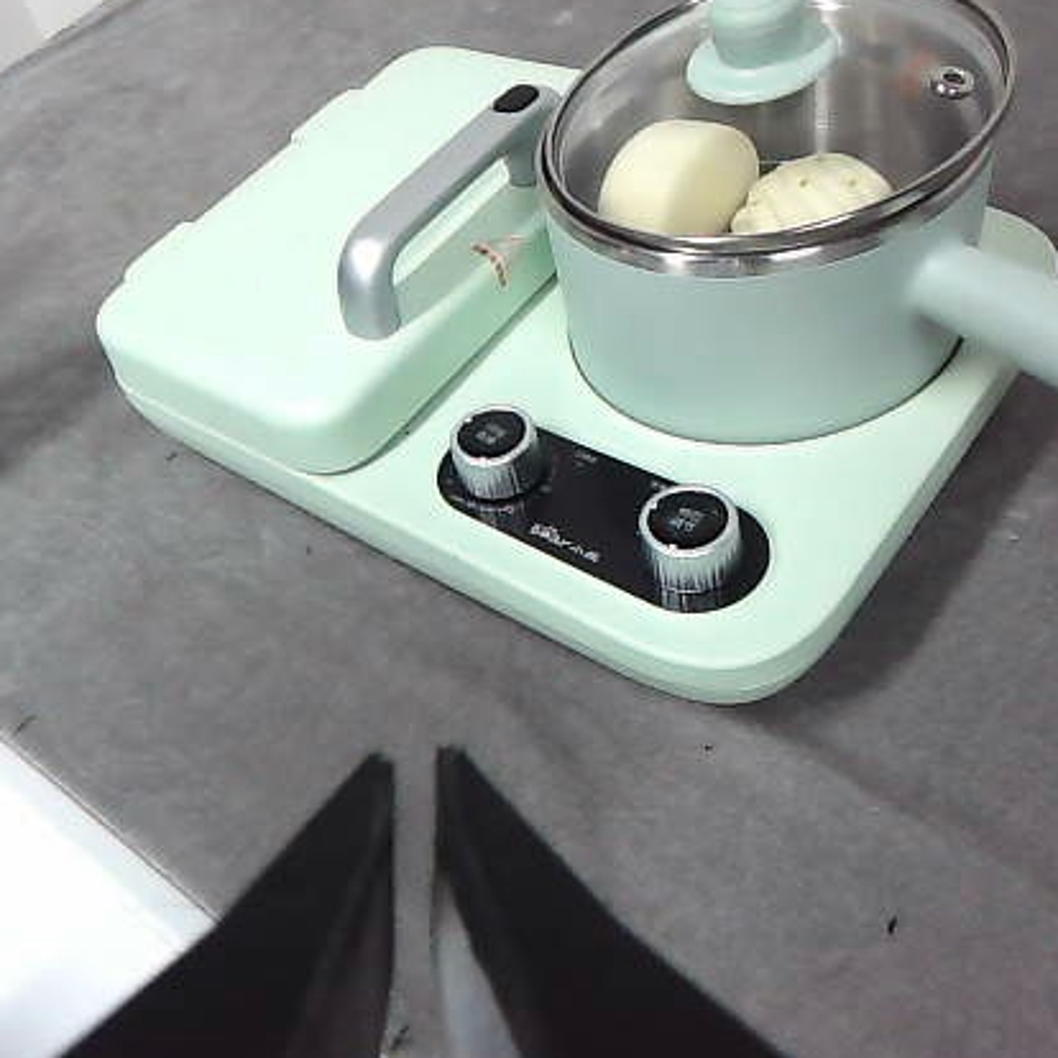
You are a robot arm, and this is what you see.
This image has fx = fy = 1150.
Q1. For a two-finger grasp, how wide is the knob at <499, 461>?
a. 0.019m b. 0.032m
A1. b.

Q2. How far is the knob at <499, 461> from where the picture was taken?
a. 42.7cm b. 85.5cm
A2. a.

